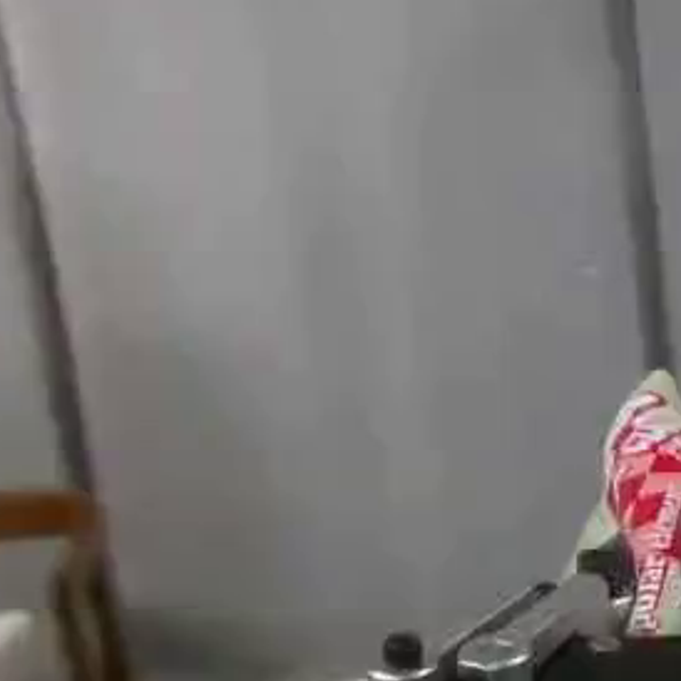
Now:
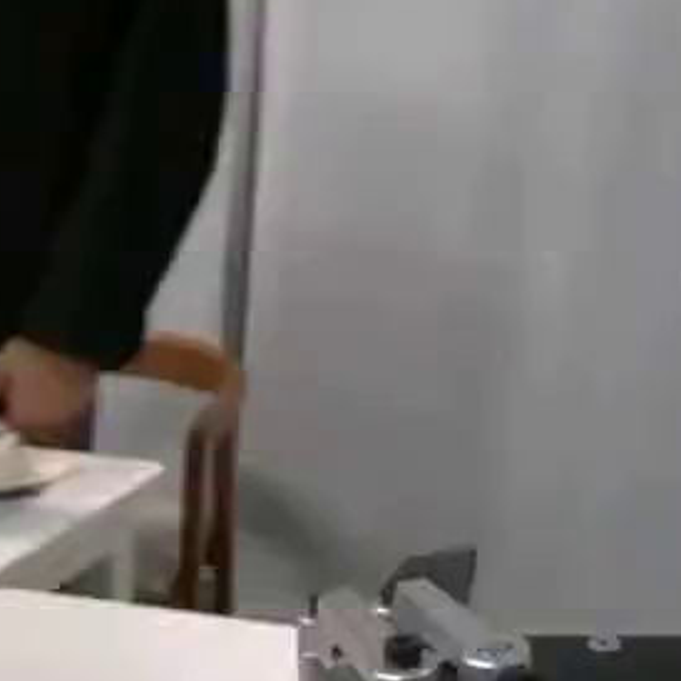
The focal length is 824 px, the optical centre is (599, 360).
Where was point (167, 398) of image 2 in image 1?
[16, 554]
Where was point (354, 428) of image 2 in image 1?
[235, 526]
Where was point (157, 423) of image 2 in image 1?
[14, 580]
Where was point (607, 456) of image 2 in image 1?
[498, 477]
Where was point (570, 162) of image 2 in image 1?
[382, 205]
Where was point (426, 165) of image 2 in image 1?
[237, 243]
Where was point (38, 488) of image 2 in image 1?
out of view
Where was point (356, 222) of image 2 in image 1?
[179, 318]
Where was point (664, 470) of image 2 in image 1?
[557, 475]
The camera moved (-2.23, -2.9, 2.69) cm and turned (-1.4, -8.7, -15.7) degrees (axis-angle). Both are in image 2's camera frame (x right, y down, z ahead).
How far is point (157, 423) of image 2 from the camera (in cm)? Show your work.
Match in image 1: (14, 580)
Lens distortion: too large to triangulate
Depth by eye: about 181.8 cm
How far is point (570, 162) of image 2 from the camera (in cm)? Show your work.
Match in image 1: (382, 205)
Lens distortion: small
Without the rotation = (382, 205) rotated by (1.4, 8.7, 15.7) degrees = (561, 153)
Parallax in x = 561 - 570 = -9 px, too small to triangulate
Depth by eye: about 174.6 cm
